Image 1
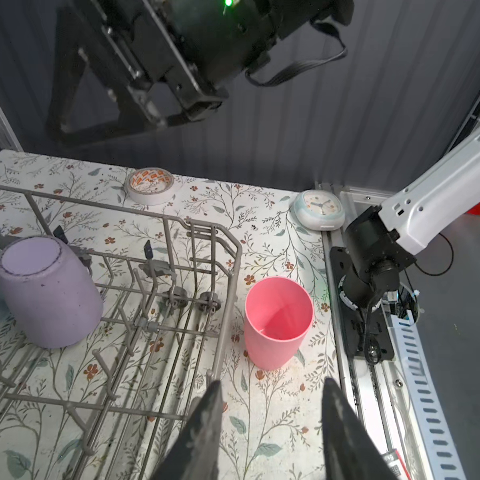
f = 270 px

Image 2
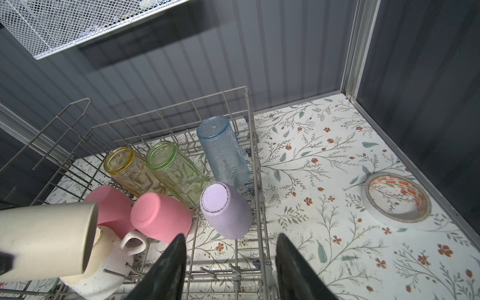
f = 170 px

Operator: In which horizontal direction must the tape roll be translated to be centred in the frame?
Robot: left
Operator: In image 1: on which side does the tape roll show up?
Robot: left
